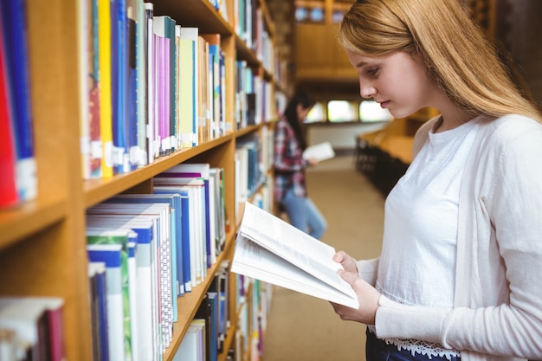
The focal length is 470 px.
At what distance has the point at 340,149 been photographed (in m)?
15.5

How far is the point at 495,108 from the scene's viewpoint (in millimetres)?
1032

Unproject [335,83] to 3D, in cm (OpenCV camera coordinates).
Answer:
(200, -301, 1470)

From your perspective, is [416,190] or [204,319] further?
[204,319]

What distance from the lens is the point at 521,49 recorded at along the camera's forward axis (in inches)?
281

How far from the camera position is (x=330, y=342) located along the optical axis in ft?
10.6

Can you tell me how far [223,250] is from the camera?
5.42 feet

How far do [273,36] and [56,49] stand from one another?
4061 millimetres

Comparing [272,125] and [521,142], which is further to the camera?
[272,125]

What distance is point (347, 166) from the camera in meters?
12.7

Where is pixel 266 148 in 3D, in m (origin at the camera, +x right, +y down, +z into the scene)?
(-0.04, -0.24, 3.50)

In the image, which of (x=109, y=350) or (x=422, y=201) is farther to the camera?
(x=422, y=201)

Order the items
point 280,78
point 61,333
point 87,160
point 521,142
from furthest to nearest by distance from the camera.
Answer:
point 280,78, point 521,142, point 87,160, point 61,333

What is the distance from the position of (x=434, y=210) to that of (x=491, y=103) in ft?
0.88

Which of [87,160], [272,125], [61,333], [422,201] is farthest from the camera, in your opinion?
[272,125]

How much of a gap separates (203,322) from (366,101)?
15.1m

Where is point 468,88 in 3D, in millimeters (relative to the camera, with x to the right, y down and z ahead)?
(451, -209, 1079)

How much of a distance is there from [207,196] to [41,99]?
0.92 m

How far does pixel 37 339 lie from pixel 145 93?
0.50 meters

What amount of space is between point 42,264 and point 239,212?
5.11ft

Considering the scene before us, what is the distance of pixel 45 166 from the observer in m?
0.52

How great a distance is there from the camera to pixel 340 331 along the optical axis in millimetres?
3383

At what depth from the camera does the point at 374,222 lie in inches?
255
